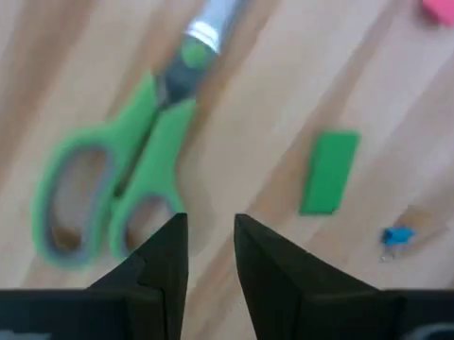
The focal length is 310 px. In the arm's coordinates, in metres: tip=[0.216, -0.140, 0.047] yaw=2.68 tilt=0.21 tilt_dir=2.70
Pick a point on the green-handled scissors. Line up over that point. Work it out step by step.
Green-handled scissors: pixel (158, 109)
Spot straight below the gripper: (183, 179)
Error right in the picture ≈ -0.012 m
Error up in the picture ≈ 0.036 m
Picture right, in the arm's axes = (cos(yaw), sin(yaw)) = (cos(2.68), sin(2.68)) = (-0.895, 0.445)
Picture up, in the arm's axes = (-sin(yaw), cos(yaw)) = (-0.445, -0.895)
Move = error right × picture right + error up × picture up = -0.012 × (-0.895, 0.445) + 0.036 × (-0.445, -0.895) = (-0.005, -0.038) m
New position = tip + move = (0.216, -0.140) + (-0.005, -0.038) = (0.211, -0.178) m
Length of the move = √((-0.005)² + (-0.038)²) = 0.038 m
Lined up before moving (within 0.02 m)? 0.038 ≥ 0.02, so no
